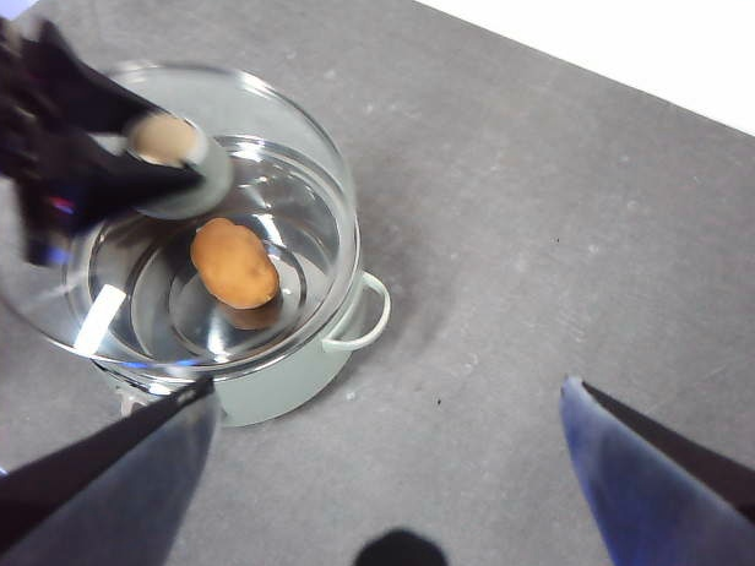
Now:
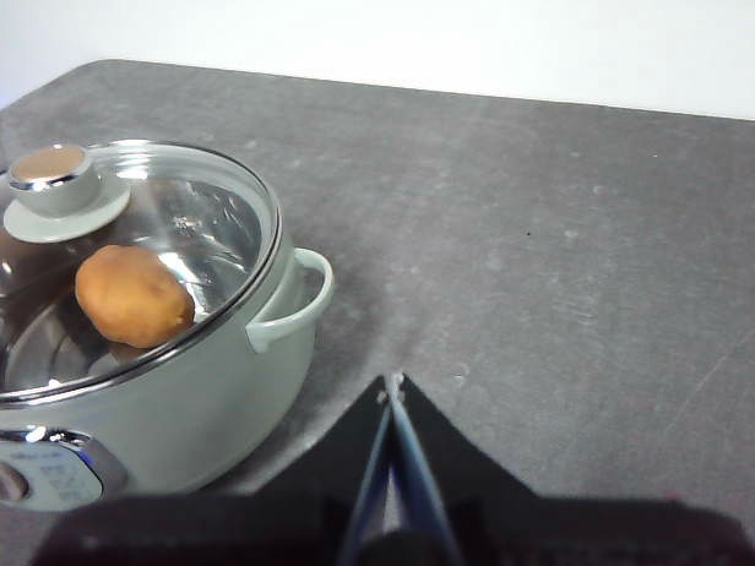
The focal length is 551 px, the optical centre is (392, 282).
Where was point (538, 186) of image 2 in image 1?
[581, 189]
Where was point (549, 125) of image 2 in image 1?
[612, 115]
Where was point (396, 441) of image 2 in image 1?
on the gripper
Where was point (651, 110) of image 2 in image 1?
[713, 119]
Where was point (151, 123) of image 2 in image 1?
[237, 22]
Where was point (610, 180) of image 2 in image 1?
[646, 197]
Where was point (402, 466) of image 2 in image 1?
on the gripper
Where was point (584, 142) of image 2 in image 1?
[637, 145]
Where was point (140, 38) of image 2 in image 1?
out of view
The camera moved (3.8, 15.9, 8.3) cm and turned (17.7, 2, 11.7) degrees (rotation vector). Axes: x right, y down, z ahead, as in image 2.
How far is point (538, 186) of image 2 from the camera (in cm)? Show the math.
Same point in image 1: (581, 189)
Lens distortion: small
Corrected for the turn = (581, 189) rotated by (-17.7, -2, -11.7) degrees = (552, 326)
Shift in y = 326 - 186 = 140 px
Pixels from centre = 326 - 282 = 44 px
Depth = (focal length × move down - pixels from centre × move ahead) / shift = (551 × 15.9 - 44 × 8.3) / 140 = (8760.9 - 365.2) / 140 = 8395.7 / 140 = 60.0 cm
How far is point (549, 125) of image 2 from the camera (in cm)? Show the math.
Same point in image 1: (612, 115)
Lens distortion: small
Corrected for the turn = (612, 115) rotated by (-17.7, -2, -11.7) degrees = (560, 254)
Shift in y = 254 - 125 = 129 px
Pixels from centre = 254 - 282 = -28 px
Depth = (focal length × move down - pixels from centre × move ahead) / shift = (551 × 15.9 - (-28) × 8.3) / 129 = (8760.9 - (-232.4)) / 129 = 8993.3 / 129 = 69.7 cm
